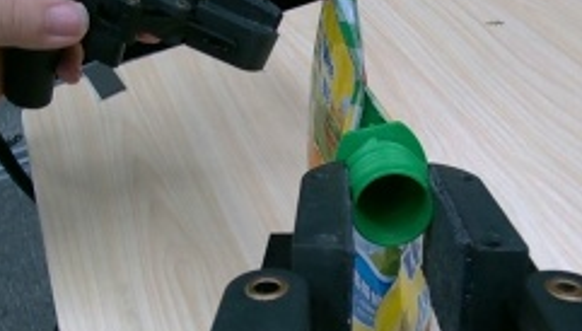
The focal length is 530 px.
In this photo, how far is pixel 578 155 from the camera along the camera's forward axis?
33.1 centimetres

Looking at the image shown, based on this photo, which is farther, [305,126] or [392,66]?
[392,66]

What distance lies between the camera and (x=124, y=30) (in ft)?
0.78

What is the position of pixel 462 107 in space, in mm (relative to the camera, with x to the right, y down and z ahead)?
(125, -42, 372)

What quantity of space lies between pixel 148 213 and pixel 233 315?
288mm

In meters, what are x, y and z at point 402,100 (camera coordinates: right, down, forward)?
(0.083, -0.048, 0.384)

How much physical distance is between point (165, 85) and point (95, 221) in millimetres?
129

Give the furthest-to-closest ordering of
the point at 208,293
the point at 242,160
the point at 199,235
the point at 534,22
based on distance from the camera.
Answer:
the point at 534,22, the point at 242,160, the point at 199,235, the point at 208,293

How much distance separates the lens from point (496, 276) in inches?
2.87

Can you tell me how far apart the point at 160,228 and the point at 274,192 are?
2.89 inches

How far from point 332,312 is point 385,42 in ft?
1.26

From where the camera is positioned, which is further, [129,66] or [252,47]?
[129,66]

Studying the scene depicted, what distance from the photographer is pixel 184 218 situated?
1.099 ft

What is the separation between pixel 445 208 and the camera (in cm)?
8.6

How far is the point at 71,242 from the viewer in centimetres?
33.4

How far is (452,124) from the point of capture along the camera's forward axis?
36.2 centimetres

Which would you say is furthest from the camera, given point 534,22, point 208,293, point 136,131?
point 534,22

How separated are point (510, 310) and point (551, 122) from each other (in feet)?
1.06

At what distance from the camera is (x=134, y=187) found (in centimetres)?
35.7

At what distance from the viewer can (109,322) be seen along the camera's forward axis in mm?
294

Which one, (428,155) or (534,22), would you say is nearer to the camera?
(428,155)

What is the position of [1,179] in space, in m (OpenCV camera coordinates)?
(-0.645, 0.033, 1.236)

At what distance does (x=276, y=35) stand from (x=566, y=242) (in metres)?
0.20
